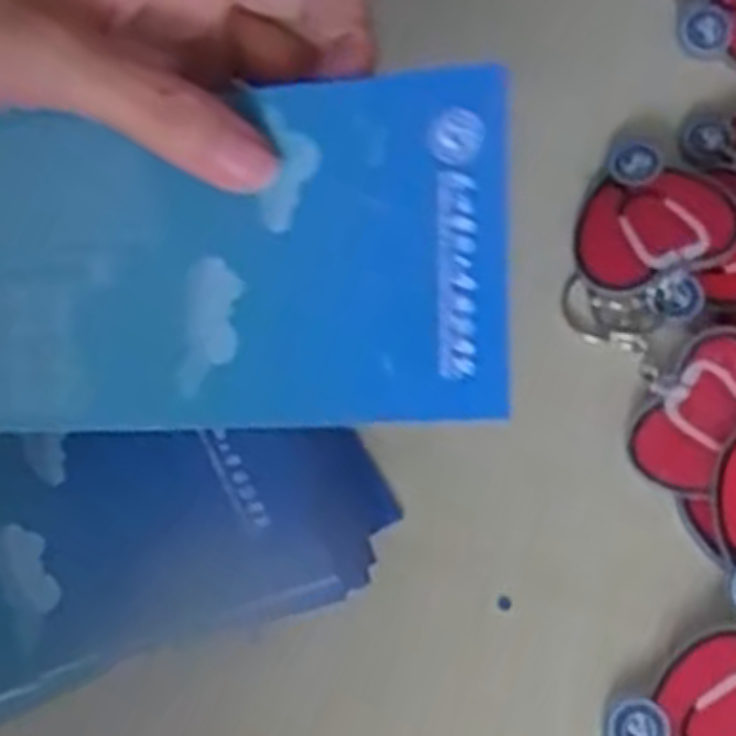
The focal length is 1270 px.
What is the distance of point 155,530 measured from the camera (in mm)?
336

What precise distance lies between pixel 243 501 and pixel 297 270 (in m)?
0.076

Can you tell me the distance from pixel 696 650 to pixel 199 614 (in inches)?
5.38

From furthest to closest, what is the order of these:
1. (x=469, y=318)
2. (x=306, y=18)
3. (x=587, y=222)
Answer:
1. (x=587, y=222)
2. (x=306, y=18)
3. (x=469, y=318)

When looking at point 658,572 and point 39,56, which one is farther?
point 658,572

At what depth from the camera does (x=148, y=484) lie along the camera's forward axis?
34.0cm

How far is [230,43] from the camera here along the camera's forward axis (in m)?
0.318

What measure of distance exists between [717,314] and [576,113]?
83 mm

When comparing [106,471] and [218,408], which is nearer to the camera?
[218,408]

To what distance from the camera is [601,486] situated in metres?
0.371

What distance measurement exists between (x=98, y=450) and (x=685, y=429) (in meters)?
0.169

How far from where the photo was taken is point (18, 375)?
0.315 metres

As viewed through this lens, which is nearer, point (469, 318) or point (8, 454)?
point (469, 318)

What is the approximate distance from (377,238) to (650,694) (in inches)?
5.99

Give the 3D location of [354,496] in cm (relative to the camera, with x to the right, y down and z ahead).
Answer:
(-0.4, 3.7, 36.2)

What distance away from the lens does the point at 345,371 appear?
28.9 centimetres

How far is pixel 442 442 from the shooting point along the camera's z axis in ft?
1.222

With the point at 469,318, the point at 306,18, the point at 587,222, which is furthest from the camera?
the point at 587,222

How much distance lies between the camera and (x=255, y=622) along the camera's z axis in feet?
1.088

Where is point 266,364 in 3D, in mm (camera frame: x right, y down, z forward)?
(-23, -1, 295)

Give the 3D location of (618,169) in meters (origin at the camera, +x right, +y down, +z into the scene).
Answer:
(0.080, -0.064, 0.409)

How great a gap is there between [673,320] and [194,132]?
17.2 centimetres

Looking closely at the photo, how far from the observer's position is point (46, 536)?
1.089ft
